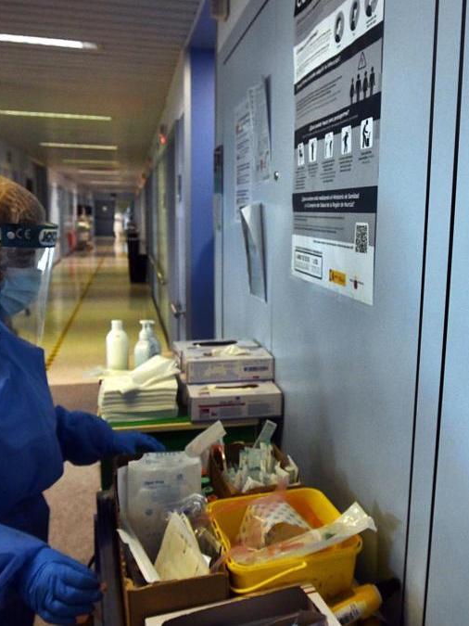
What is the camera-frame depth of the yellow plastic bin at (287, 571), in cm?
111.2
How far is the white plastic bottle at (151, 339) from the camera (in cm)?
256.4
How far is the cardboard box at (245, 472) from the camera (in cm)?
151.0
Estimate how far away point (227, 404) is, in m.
2.043
